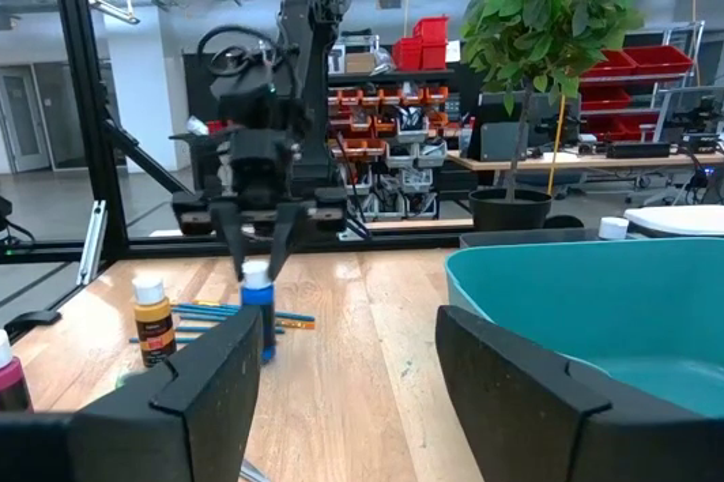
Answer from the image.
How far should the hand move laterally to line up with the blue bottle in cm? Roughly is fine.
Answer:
left: 6 centimetres
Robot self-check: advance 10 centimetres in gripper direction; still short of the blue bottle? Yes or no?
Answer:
yes
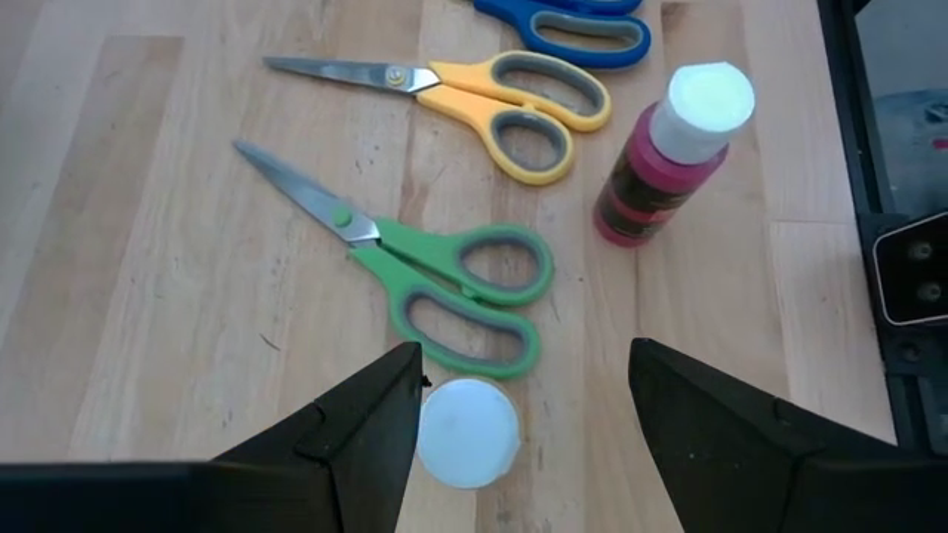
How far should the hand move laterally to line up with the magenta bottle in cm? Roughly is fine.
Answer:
right: 6 centimetres
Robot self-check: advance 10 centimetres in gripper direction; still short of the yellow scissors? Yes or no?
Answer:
yes
